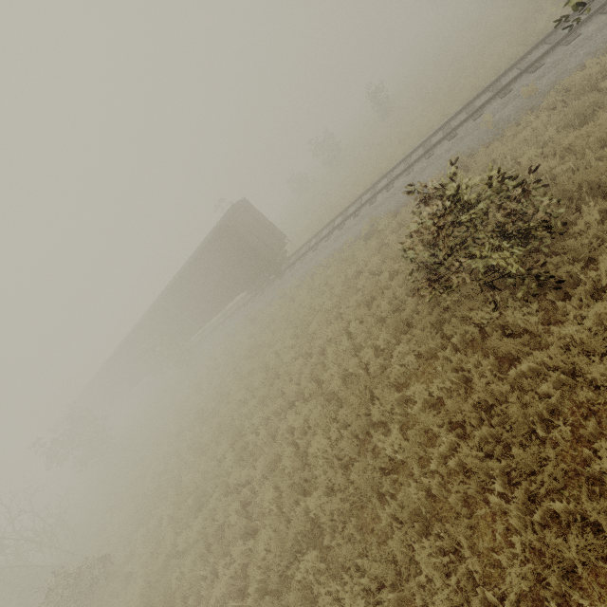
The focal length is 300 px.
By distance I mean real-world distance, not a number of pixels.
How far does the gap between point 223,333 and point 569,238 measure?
66.9ft

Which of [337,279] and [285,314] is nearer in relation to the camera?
[337,279]

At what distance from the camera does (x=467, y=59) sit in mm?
19516

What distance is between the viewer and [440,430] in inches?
221

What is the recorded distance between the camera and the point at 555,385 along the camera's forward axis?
4.75 metres

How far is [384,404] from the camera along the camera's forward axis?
6.55 meters

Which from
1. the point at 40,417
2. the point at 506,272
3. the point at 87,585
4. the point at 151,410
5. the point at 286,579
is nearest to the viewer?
the point at 506,272

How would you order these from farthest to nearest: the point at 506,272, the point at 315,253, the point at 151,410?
the point at 151,410, the point at 315,253, the point at 506,272

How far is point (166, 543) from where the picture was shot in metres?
9.55

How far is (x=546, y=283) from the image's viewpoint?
572 cm

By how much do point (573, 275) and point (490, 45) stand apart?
19.6 m

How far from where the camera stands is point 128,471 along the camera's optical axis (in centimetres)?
1938

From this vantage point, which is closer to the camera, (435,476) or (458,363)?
(435,476)

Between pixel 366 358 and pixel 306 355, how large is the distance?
3.49m

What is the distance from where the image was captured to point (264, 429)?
10.4m

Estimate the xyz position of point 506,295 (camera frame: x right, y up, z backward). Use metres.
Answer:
(4.34, 0.17, -6.48)

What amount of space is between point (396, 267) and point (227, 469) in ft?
28.3

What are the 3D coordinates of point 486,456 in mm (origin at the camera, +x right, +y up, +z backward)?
(2881, -2417, -4789)

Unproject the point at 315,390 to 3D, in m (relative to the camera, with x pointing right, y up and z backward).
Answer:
(0.36, -2.65, -9.27)

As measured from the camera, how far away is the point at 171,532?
32.6ft

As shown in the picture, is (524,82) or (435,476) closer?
(435,476)

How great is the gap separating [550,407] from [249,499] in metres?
7.94

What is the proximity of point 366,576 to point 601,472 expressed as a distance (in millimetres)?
3595
